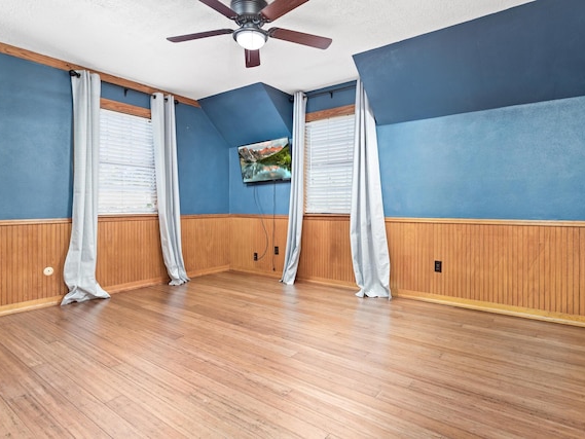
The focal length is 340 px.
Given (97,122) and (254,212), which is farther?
(254,212)

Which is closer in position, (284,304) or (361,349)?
(361,349)

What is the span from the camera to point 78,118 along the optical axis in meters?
3.66

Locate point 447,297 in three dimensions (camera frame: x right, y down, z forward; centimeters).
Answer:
(165, 83, 356)

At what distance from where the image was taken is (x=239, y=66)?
12.2ft

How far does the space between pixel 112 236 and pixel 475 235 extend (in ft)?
13.3

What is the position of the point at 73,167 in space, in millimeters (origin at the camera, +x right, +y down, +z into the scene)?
(-2368, -567, 3715)

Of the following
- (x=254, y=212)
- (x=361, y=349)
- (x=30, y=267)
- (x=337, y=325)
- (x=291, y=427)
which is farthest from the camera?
(x=254, y=212)

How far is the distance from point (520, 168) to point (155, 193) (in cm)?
419

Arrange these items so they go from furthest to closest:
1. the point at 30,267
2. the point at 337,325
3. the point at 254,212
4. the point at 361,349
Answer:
1. the point at 254,212
2. the point at 30,267
3. the point at 337,325
4. the point at 361,349

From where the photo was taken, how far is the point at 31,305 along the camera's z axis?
3418 mm

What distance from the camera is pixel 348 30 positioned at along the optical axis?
2.89m

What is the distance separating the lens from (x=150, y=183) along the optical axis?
14.7ft

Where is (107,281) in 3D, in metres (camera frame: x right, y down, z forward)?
(-2.17, 0.73, 4.03)

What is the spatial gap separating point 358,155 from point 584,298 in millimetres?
2498

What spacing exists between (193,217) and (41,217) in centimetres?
184

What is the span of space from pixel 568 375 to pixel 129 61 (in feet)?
14.9

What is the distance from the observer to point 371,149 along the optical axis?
3.87 m

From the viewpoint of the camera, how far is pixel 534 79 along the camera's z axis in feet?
9.63

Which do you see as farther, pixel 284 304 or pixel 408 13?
pixel 284 304

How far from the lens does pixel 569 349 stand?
2401 millimetres

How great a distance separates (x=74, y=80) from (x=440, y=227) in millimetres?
4218

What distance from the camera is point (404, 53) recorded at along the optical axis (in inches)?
126
